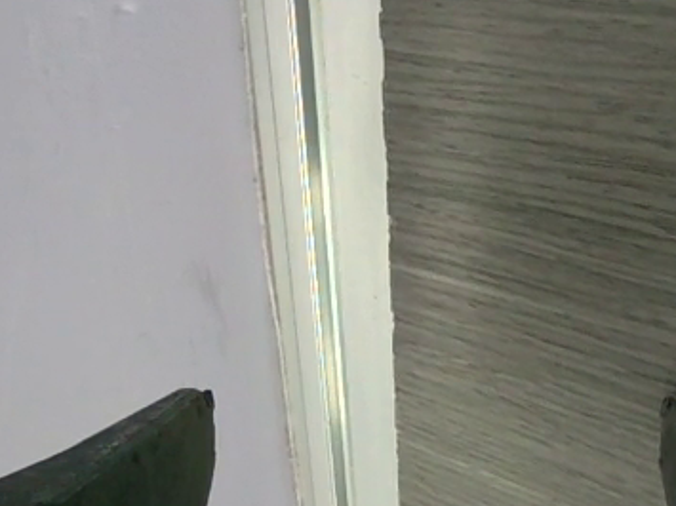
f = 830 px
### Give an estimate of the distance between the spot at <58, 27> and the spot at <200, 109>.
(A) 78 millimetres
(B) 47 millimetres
(B)

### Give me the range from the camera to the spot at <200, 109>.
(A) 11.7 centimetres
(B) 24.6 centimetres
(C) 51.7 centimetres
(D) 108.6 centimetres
(B)

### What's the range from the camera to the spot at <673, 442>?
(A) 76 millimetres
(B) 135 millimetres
(B)

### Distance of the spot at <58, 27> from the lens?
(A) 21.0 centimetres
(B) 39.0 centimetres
(A)

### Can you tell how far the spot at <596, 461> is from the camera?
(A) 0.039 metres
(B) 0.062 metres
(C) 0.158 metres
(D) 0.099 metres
(C)

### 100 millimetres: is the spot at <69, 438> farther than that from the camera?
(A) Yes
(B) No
(A)

